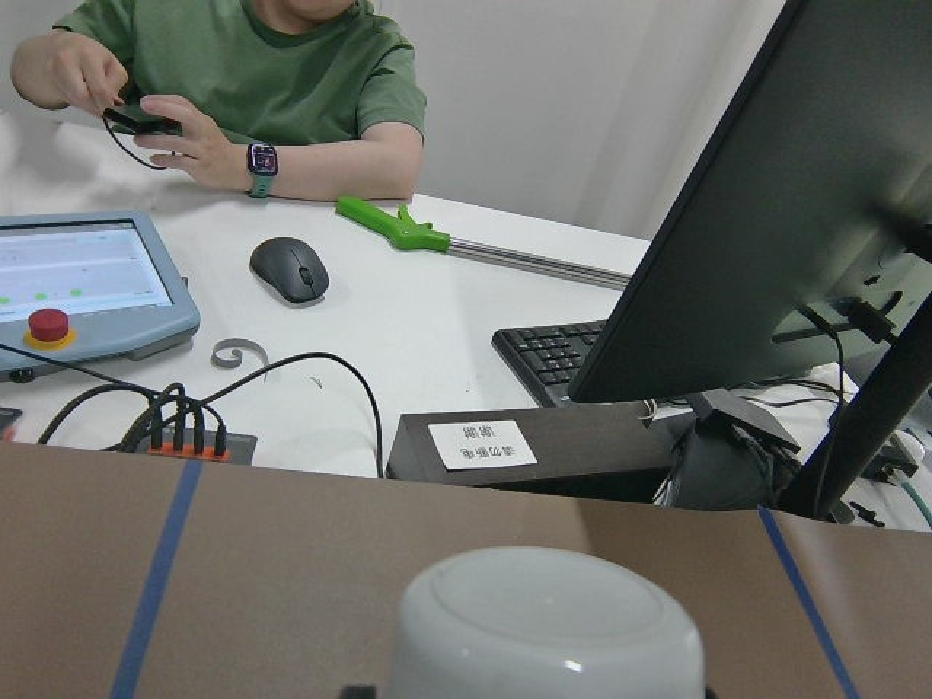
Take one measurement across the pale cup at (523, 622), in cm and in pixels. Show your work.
Real size ≈ 8.4 cm
Edges: (399, 622), (693, 622)
Size in pixels = 693 − 399 = 294 px
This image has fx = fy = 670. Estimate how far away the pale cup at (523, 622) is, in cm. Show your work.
Depth = focal length × real size / size in pixels = 670 × 8.4 / 294 = 19.1 cm
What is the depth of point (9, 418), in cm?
49.9
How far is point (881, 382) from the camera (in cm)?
55.6
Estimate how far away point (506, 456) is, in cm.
53.4
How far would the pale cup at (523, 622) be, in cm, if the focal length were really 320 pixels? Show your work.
Depth = focal length × real size / size in pixels = 320 × 8.4 / 294 = 9.1 cm
